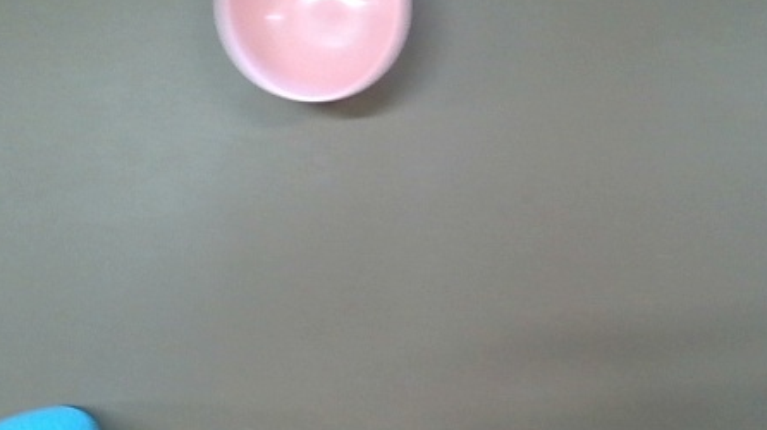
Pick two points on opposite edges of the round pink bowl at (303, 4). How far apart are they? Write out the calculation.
True span ≈ 14.1 cm
Opposite edges: (215, 4), (410, 4)
Apparent span = 410 - 215 = 195 px
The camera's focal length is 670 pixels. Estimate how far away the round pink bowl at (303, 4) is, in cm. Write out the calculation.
Depth = focal length * true span / apparent span = 670 * 14.1 / 195 = 48.4 cm
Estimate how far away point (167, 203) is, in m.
0.555
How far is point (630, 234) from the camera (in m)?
0.549
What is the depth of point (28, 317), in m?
0.573
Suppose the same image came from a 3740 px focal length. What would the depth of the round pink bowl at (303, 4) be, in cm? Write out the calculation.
Depth = focal length * true span / apparent span = 3740 * 14.1 / 195 = 270.4 cm
